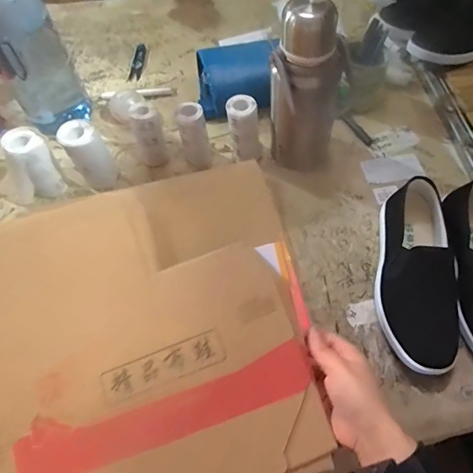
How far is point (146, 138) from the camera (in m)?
0.588
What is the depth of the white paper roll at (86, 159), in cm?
59.8
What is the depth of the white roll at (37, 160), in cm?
59.6
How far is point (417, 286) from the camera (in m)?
0.470
